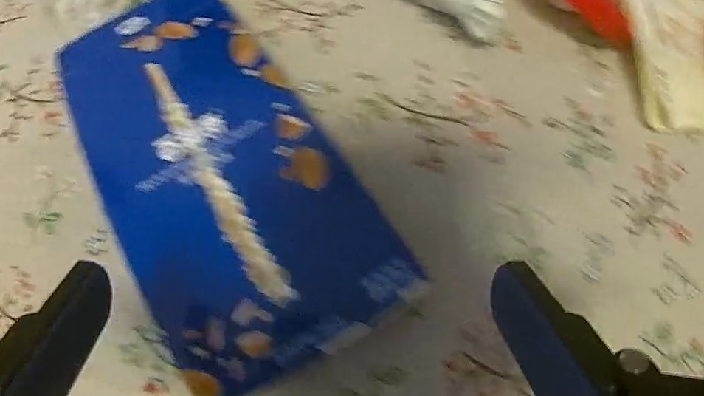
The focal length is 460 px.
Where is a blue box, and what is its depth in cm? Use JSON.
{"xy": [263, 258], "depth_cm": 15.0}
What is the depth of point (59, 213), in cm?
18.8
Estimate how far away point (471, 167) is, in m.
0.187
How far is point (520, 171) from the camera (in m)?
0.184
